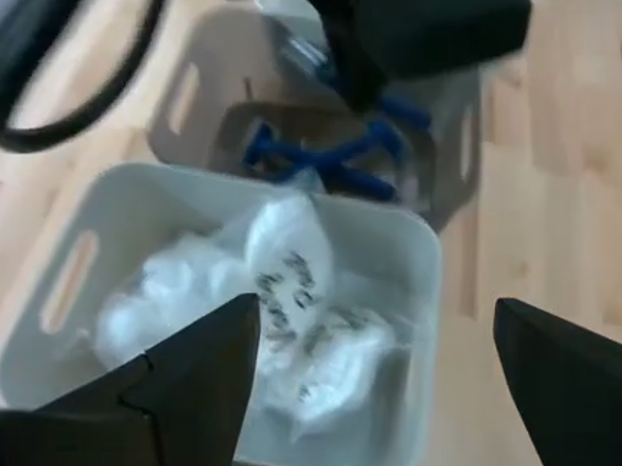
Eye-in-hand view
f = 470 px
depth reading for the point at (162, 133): 29 cm
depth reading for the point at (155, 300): 25 cm
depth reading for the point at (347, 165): 36 cm
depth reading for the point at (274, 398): 24 cm
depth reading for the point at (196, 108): 33 cm
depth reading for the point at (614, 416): 7 cm
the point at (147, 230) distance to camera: 29 cm
